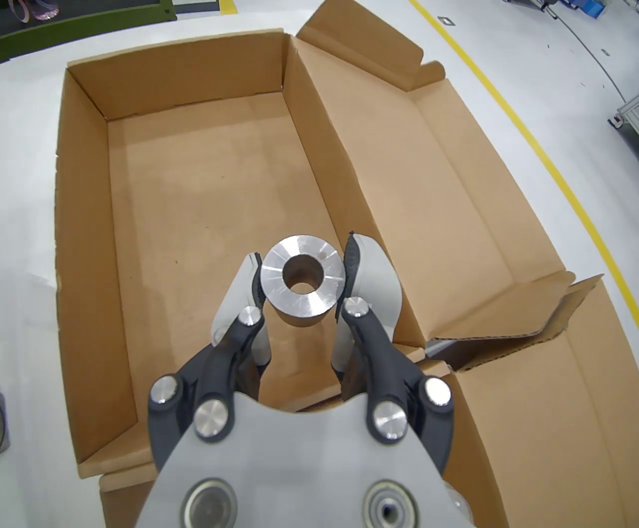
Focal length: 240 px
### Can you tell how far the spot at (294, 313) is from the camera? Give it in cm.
10.2 cm

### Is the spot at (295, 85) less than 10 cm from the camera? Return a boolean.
false

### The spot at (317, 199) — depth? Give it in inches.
9.9 in

